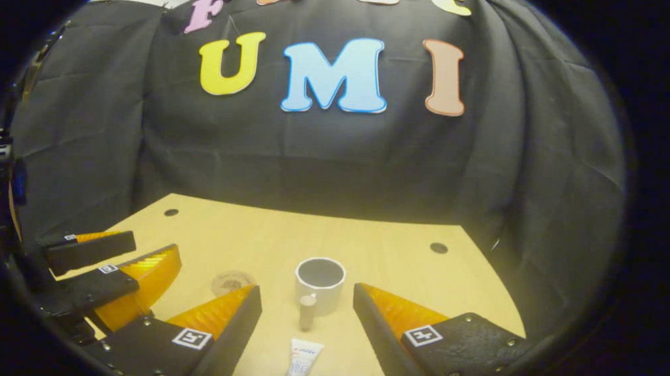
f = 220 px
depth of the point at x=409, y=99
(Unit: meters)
0.630
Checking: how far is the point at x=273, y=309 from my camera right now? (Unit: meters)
0.302
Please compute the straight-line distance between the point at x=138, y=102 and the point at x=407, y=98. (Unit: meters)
1.252
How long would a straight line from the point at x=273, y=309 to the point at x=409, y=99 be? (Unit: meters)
0.748
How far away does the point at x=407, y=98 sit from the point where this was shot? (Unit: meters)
0.630
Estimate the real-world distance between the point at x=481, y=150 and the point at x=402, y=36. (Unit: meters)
0.553
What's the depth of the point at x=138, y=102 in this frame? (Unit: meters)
0.654
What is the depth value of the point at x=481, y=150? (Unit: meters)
0.648
